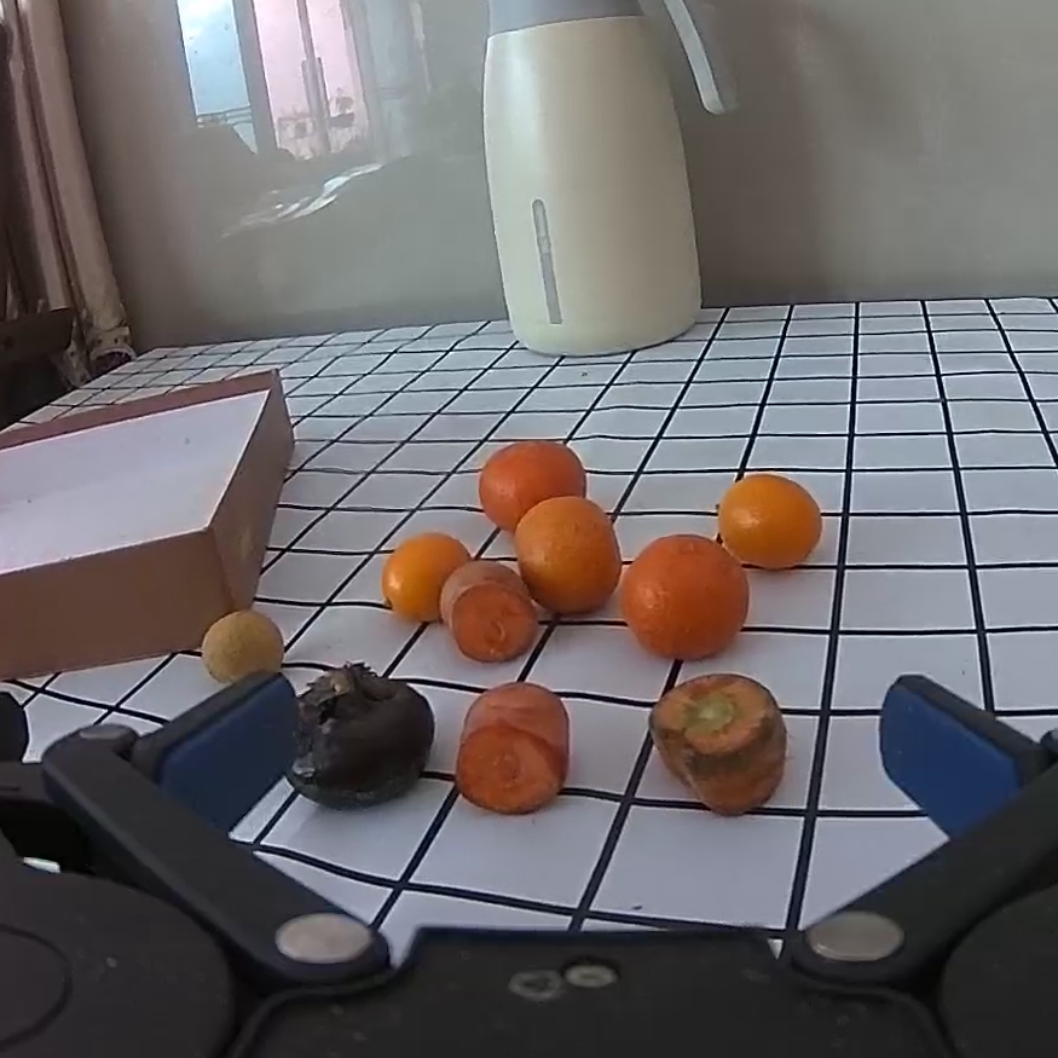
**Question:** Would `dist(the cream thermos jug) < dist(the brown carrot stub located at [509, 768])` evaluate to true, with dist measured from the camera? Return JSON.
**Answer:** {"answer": "no"}

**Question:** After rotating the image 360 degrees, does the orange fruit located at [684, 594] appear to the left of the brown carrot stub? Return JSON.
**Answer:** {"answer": "no"}

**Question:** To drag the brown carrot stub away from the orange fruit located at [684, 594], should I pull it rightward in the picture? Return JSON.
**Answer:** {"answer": "no"}

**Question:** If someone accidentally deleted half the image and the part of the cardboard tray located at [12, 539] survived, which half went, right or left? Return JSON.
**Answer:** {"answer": "right"}

